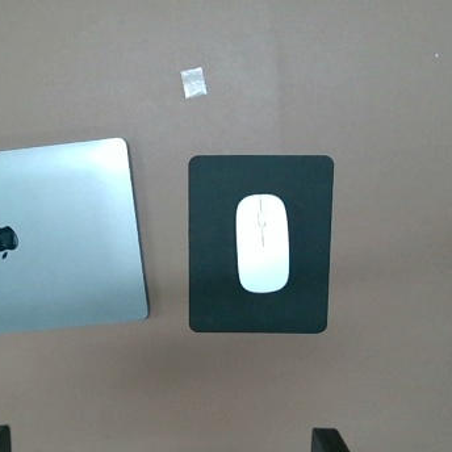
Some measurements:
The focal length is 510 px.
Set the gripper width for the mouse: how wide is it? Reply in plain English. Answer: The span of the mouse from edge to edge is 59 mm.
In three-dimensional space, how far apart are the laptop at (13,241) and the small pale scrap at (192,78)? Reply in plain English. Answer: Measured in 3D, the distance from the laptop at (13,241) to the small pale scrap at (192,78) is 276 mm.
Length of the mouse (longest side)? Reply in plain English. Answer: The estimate for the length of the mouse is 114 mm.
